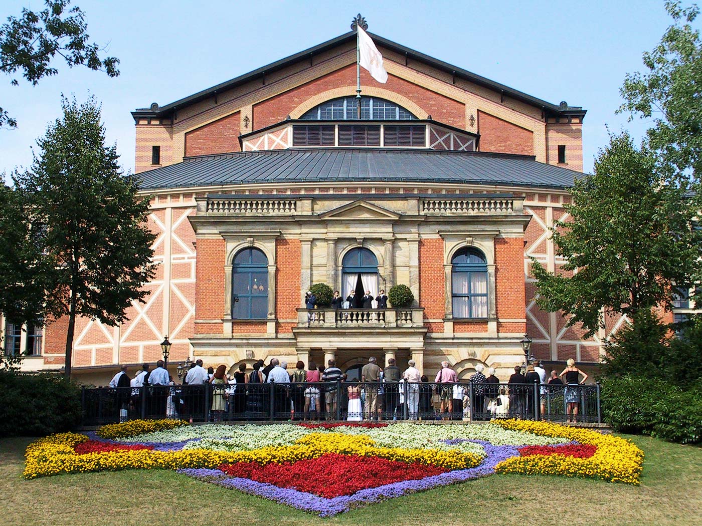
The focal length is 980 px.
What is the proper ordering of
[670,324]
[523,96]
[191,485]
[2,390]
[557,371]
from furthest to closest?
[523,96], [557,371], [670,324], [2,390], [191,485]

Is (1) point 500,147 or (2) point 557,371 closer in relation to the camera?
(2) point 557,371

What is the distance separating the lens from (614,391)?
2531 cm

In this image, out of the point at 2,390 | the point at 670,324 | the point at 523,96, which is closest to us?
the point at 2,390

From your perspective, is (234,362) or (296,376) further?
(234,362)

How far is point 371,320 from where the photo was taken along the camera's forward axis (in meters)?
35.5

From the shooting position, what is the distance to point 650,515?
17734mm

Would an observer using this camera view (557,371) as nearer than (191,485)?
No

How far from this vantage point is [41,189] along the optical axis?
109 ft

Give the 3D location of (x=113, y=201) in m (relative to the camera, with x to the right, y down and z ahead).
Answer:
(-8.19, -2.12, 33.94)

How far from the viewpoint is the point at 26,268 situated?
1237 inches

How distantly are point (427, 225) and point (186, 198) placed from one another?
15.6 metres

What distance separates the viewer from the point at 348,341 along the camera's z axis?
115 ft

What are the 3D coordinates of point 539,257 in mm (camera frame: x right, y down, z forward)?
(9217, -257, 48031)

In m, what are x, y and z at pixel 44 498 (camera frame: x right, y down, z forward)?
(-5.73, 4.41, 18.39)

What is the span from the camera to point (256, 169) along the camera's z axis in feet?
162

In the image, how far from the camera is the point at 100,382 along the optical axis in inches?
1876

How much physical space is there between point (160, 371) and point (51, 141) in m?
11.3

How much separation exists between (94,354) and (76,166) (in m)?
16.1

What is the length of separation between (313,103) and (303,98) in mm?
715

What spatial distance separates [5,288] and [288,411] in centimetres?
1056

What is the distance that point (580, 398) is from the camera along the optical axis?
2595 cm

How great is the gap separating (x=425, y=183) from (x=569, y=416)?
21690 millimetres
